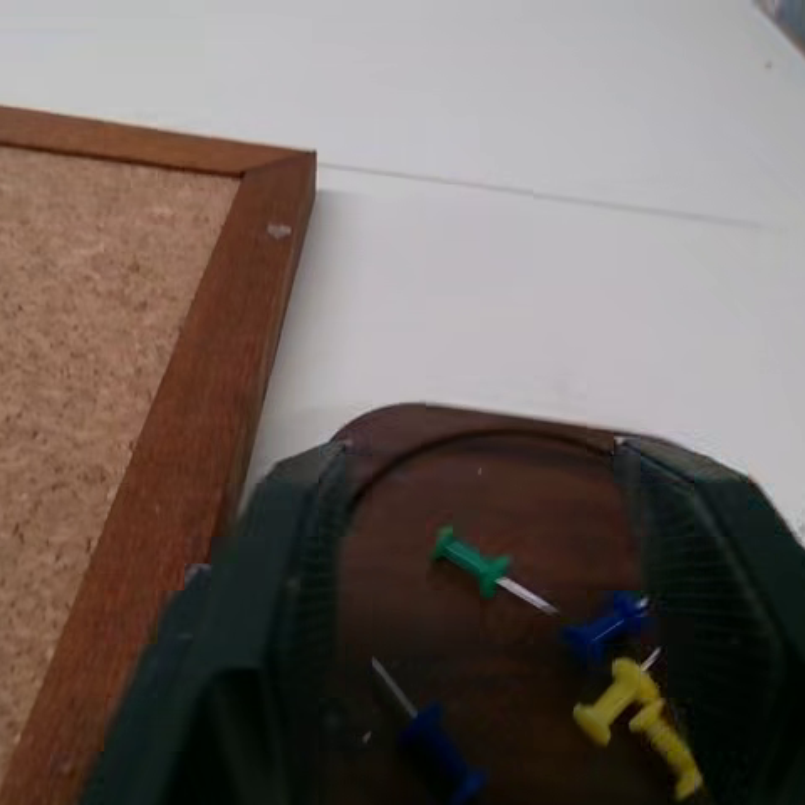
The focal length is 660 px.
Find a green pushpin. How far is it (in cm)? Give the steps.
Pixel: (450, 549)
Edge pixels: (437, 546), (550, 604)
Size in the image = sqrt((550 - 437)^2 + (604 - 546)^2) = 127 px
True size: about 2.5 cm
Distance from the camera = focal length * true size / size in the image = 660 * 2.5 / 127 = 13.0 cm
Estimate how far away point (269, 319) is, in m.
0.155
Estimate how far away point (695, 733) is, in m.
0.073
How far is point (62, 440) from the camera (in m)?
0.129
